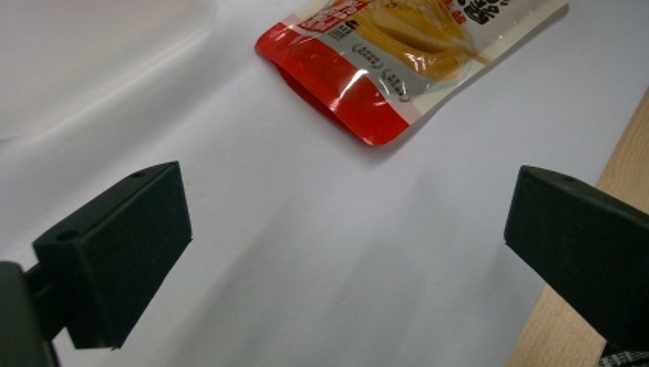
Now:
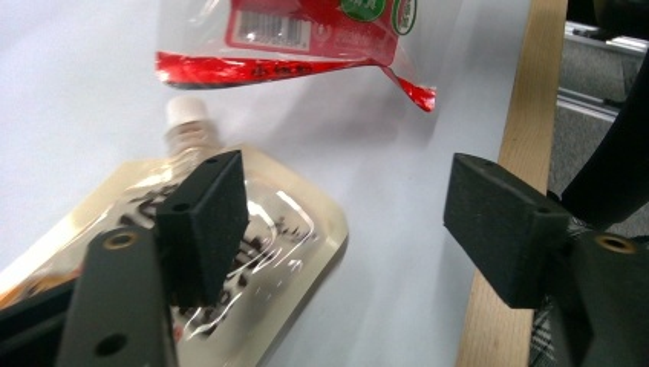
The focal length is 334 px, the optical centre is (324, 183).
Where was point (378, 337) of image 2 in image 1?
[590, 59]
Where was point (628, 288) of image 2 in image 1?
on the gripper
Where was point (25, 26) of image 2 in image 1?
out of view
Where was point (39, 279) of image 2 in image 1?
out of view
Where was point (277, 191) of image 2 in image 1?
out of view
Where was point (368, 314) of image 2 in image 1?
[581, 47]
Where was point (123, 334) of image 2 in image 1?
on the gripper
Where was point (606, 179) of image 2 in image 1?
out of view
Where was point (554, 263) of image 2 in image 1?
on the gripper
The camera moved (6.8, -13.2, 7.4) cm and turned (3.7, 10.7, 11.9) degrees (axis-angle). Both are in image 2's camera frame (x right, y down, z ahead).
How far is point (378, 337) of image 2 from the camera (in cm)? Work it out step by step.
In image 1: (590, 59)
Lens distortion: small
With the camera's turn undone = (590, 59) rotated by (-3.7, -10.7, -11.9) degrees = (472, 56)
Parallax in y = 56 - 337 = -281 px
Pixels from centre = 56 - 183 = -127 px
Depth = (focal length * move down - pixels from centre * move ahead) / parallax = (334 * (-13.2) - (-127) * 7.4) / (-281) = (-4408.8 - (-939.8)) / (-281) = -3469 / (-281) = 12.3 cm
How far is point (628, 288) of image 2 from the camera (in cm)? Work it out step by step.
In image 1: it moves with the camera, so can't triangulate
Estimated depth ≈ 5.6 cm
